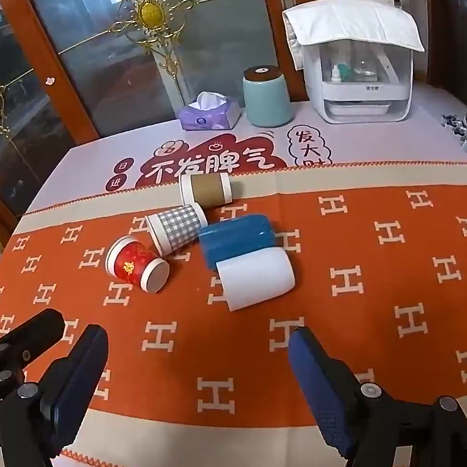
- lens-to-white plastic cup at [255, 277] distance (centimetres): 36
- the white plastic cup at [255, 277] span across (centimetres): 6
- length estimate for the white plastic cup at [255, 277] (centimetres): 9
